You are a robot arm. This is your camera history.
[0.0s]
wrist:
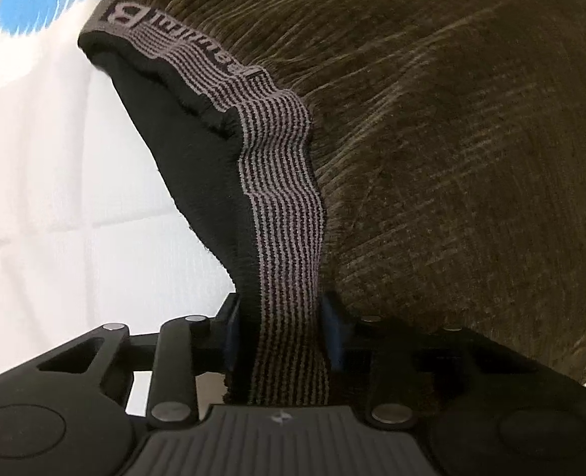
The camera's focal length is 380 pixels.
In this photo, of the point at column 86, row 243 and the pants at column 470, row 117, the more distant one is the point at column 86, row 243.
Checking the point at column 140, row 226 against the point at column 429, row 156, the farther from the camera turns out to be the point at column 140, row 226.
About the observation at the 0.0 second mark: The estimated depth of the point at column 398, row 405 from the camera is 6 cm.
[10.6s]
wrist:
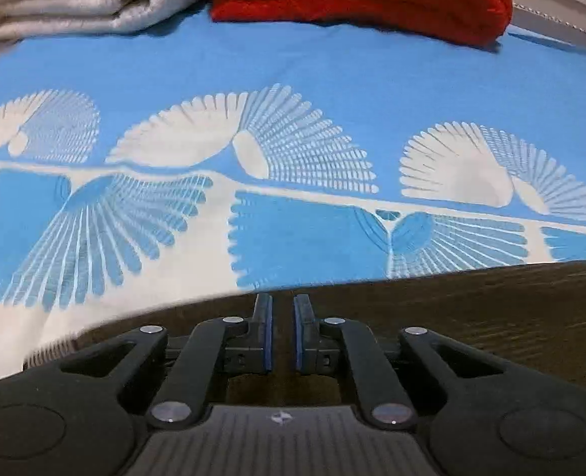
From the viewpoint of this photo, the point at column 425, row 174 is 37 cm away.
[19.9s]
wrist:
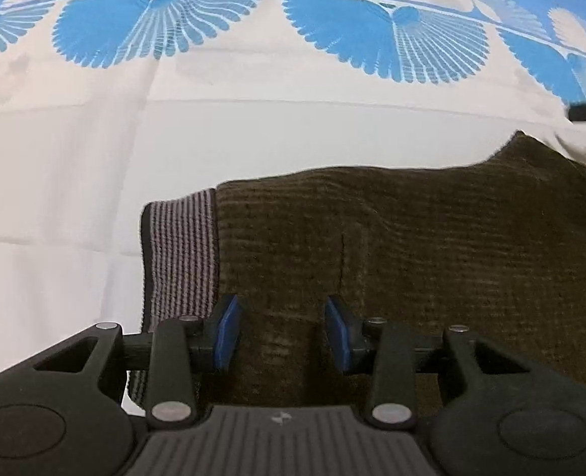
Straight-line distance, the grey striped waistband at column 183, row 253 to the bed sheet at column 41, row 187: 18 cm.
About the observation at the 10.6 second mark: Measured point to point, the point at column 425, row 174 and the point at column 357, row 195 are 9 cm apart.
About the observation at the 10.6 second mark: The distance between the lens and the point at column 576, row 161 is 41 cm.
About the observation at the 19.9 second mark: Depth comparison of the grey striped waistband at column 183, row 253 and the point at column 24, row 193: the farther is the point at column 24, row 193.
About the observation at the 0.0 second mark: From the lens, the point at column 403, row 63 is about 17 cm away.
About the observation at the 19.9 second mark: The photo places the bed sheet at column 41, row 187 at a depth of 27 cm.
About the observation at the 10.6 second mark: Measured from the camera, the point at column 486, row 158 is 39 cm away.
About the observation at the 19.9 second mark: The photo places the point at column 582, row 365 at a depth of 22 cm.
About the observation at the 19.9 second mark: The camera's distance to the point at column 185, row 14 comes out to 37 cm.
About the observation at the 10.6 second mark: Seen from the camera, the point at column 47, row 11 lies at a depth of 54 cm.
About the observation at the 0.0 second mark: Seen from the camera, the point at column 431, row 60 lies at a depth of 17 cm.
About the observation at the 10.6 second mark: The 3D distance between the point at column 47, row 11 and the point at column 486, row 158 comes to 83 cm.
